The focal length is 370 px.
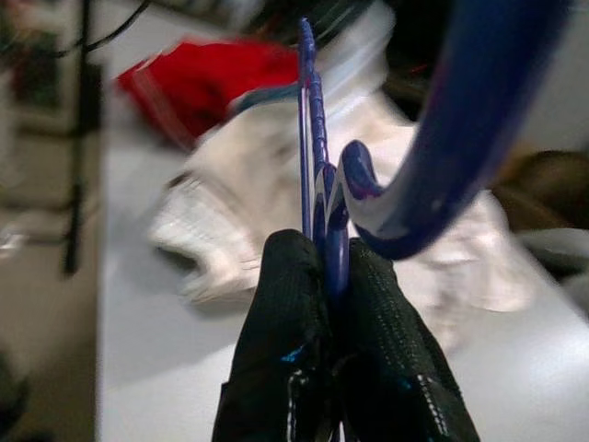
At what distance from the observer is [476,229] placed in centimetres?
36.6

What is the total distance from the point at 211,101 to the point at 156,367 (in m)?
0.306

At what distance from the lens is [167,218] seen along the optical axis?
28.9 centimetres

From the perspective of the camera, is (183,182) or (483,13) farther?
(183,182)

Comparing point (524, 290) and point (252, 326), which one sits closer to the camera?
point (252, 326)

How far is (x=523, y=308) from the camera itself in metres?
0.500

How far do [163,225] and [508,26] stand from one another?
277mm

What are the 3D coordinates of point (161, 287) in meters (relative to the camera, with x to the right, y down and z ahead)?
(-0.108, 0.058, 0.303)

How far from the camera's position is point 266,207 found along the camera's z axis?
1.126 feet

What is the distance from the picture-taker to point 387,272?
0.238 feet

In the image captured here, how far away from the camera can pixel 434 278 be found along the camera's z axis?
14.40 inches

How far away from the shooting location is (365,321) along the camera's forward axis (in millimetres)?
62

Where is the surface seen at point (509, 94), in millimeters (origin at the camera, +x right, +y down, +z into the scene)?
(25, -14, 43)

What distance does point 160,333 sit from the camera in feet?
0.909

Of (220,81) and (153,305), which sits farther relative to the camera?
(220,81)

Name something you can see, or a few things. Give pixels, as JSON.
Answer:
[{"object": "blue plastic hanger", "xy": [318, 174]}]

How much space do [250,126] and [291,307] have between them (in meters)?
0.345
